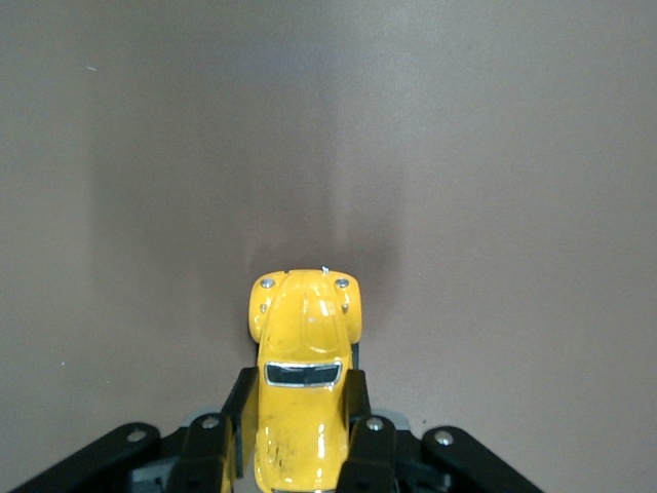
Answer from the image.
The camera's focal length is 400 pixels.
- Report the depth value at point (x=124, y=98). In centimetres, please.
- 17.4 centimetres
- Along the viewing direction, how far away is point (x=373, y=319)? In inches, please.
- 7.1 inches
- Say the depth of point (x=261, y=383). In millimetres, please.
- 145 millimetres
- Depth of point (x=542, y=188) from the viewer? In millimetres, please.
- 179 millimetres
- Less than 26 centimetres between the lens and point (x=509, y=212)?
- Yes
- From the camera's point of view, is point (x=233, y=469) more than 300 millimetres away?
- No
